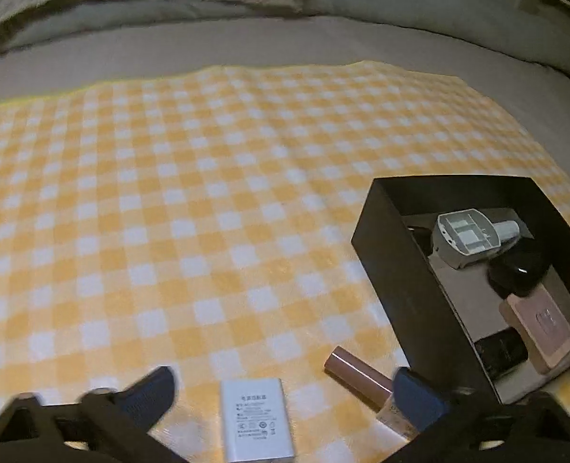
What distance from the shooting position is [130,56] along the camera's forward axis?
521 millimetres

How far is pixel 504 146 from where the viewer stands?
479 mm

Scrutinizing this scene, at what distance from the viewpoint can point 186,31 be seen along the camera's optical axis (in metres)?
0.634

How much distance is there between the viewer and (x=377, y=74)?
536 mm

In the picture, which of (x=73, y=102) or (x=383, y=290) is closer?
(x=383, y=290)

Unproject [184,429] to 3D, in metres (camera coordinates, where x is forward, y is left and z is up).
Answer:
(0.171, 0.058, -0.109)

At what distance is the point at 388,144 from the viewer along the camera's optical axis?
0.410 m

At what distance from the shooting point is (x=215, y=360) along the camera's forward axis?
0.207 m

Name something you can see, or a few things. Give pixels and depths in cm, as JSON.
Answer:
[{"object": "rose-gold tube", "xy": [361, 378], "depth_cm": 19.8}, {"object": "pink compact", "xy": [542, 329], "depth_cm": 24.0}, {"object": "white charger", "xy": [257, 422], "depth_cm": 16.5}, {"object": "checked cloth", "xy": [190, 207], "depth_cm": 29.7}]

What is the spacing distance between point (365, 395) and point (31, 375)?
0.214 metres

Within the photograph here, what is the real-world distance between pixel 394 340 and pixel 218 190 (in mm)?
197

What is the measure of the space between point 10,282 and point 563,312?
48.4 centimetres

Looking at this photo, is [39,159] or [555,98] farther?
[555,98]

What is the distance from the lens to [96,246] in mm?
248

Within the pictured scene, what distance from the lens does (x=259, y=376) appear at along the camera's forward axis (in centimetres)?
20.5

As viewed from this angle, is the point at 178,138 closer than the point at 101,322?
No

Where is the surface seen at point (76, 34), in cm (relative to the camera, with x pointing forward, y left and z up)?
(59.3, 44.7, 45.6)

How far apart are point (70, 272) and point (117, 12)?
67.1 centimetres
